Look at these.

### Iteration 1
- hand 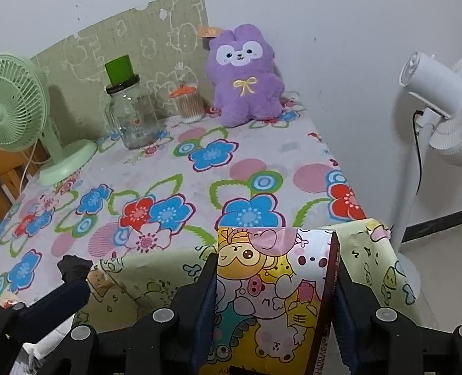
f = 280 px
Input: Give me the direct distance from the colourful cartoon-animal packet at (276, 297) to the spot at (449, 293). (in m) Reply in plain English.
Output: About 1.100 m apart.

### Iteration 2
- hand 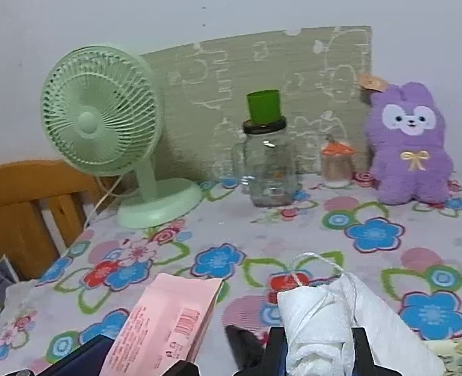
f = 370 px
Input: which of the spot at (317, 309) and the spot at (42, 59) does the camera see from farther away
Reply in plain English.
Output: The spot at (42, 59) lies farther out.
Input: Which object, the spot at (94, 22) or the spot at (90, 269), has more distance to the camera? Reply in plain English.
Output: The spot at (94, 22) is more distant.
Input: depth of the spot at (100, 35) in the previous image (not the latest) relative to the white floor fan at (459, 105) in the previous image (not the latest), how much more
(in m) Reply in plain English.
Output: Around 0.113 m, I think.

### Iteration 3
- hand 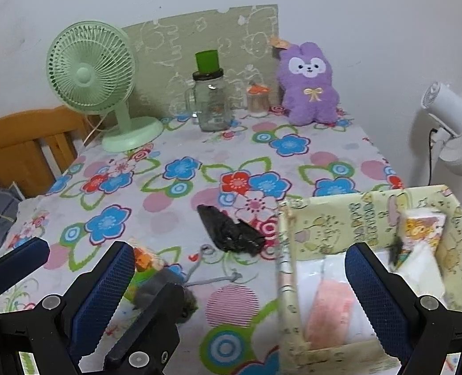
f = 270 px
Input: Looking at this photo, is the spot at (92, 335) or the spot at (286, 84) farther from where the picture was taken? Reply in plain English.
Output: Looks like the spot at (286, 84).
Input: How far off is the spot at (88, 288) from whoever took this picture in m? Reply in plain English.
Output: That's 0.079 m.
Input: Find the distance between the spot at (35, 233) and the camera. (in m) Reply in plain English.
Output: 0.408 m.
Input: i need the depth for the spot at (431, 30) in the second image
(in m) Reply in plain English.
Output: It's about 0.553 m away.

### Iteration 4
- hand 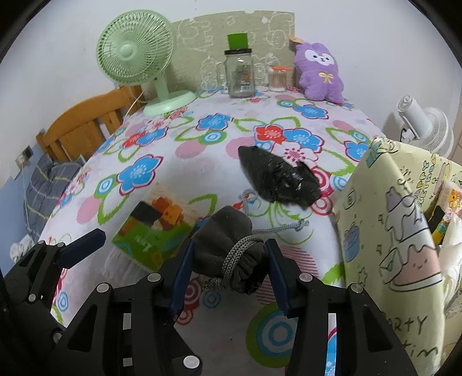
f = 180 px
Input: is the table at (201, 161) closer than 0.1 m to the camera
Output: no
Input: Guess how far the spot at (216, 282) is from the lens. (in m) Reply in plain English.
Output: Around 0.105 m.
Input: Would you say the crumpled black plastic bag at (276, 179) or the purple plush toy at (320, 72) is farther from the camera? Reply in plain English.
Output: My answer is the purple plush toy.
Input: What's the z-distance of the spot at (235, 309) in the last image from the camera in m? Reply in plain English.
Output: That's 0.123 m.
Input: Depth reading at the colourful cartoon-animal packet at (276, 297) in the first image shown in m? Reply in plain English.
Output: Estimated at 0.093 m.
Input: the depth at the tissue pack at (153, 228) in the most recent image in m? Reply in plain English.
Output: Somewhere near 0.137 m.
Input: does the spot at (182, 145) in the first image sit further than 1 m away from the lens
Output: no
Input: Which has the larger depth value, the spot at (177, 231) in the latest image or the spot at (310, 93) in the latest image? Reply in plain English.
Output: The spot at (310, 93) in the latest image is farther.
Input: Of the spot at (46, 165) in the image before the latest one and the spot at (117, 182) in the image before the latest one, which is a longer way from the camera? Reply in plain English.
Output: The spot at (46, 165) in the image before the latest one is the farther one.
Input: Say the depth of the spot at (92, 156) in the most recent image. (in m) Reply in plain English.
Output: It's 0.341 m away.
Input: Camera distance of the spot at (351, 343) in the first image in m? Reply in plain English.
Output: I'd estimate 0.067 m.
